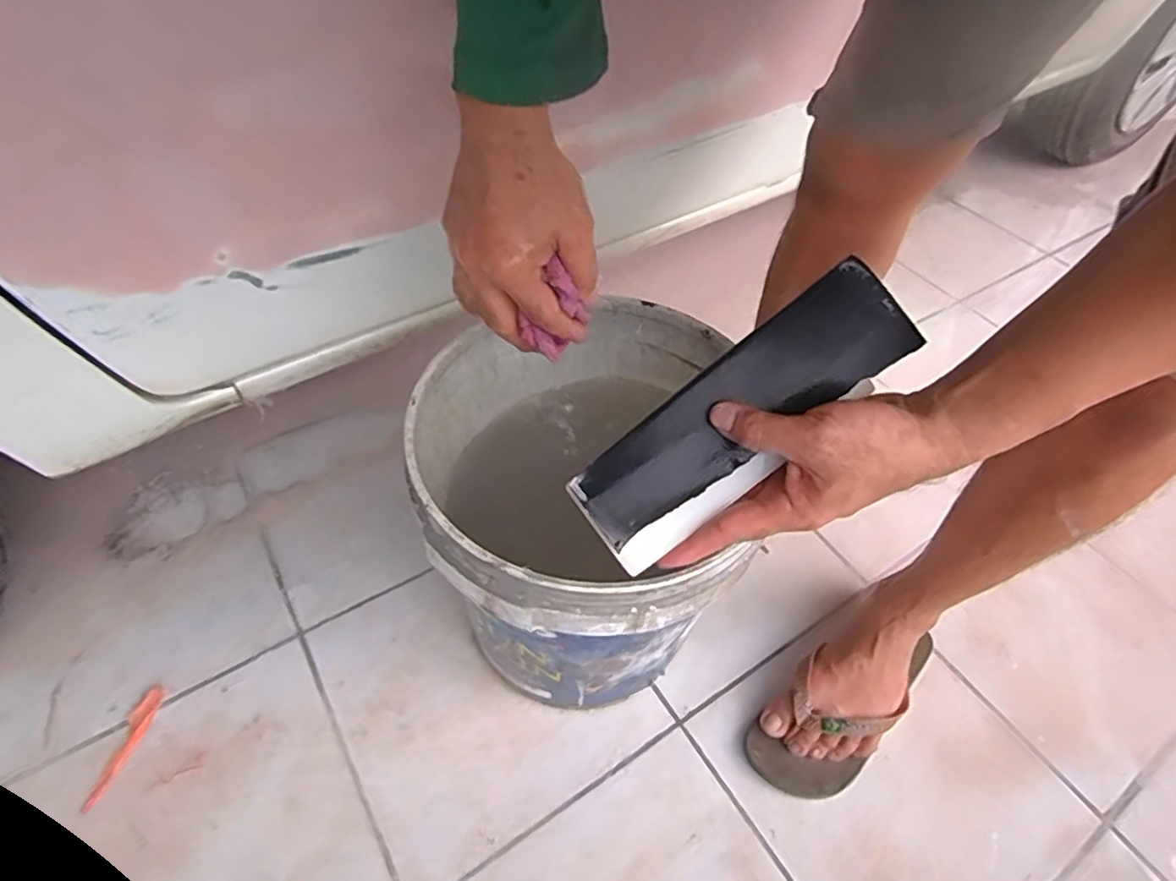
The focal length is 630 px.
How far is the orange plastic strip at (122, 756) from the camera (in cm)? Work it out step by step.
Opposite edges: (158, 684), (91, 808)
Physical span ~ 14.4 cm
Span in the image = sqrt((158 - 91)**2 + (808 - 684)**2) = 141 px
Depth = focal length * physical span / span in the image = 630 * 14.4 / 141 = 64.3 cm
